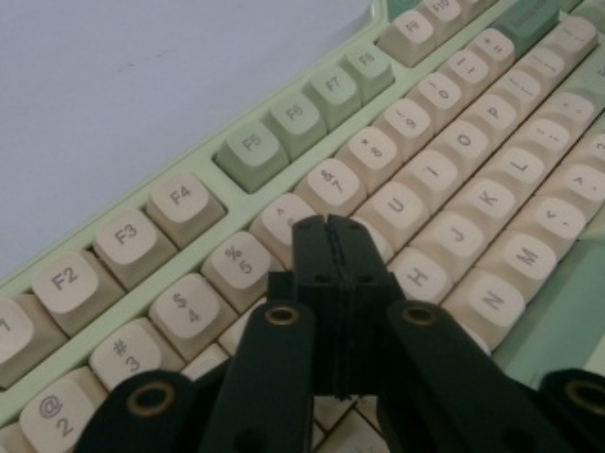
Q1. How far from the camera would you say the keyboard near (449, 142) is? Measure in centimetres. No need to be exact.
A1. 14 centimetres

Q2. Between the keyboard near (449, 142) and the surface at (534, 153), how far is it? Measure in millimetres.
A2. 29 millimetres

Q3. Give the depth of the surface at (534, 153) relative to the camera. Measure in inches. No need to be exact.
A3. 6 inches

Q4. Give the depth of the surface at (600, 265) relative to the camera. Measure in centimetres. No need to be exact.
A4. 13 centimetres

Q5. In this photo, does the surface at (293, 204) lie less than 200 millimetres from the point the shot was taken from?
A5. yes

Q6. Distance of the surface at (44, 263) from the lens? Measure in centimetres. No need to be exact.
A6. 11 centimetres

